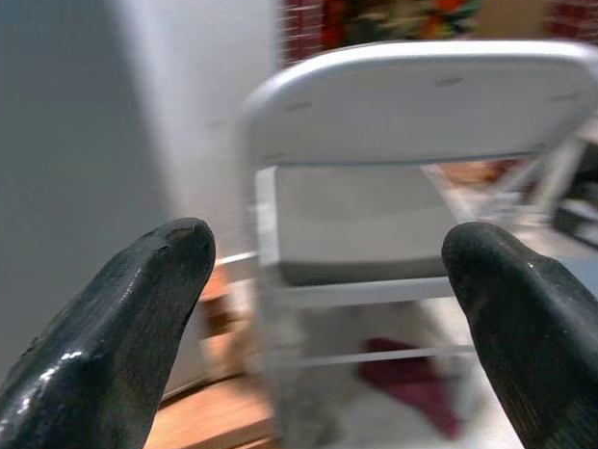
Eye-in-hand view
Q: Say the depth of the point at [300, 135].
(A) 23.1 inches
(B) 16.3 inches
A: (B) 16.3 inches
Q: From the camera, how far is the point at [268, 246]?
(A) 55.5 inches
(B) 37.4 inches
(C) 25.2 inches
A: (C) 25.2 inches
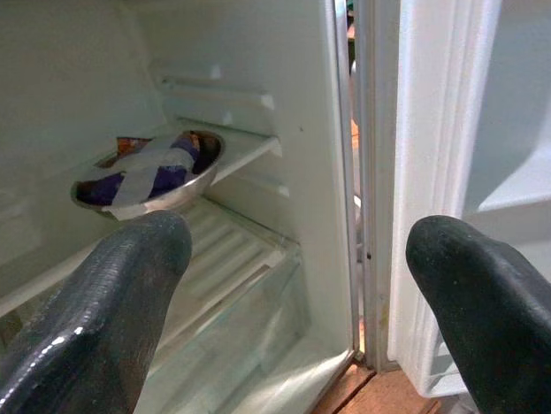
Q: Say the depth of the point at [339, 341].
(A) 26.4 inches
(B) 50.4 inches
A: (A) 26.4 inches
Q: From the camera, how far is the point at [531, 169]?
(A) 23.3 inches
(B) 9.1 inches
(C) 14.5 inches
(D) 5.7 inches
A: (C) 14.5 inches
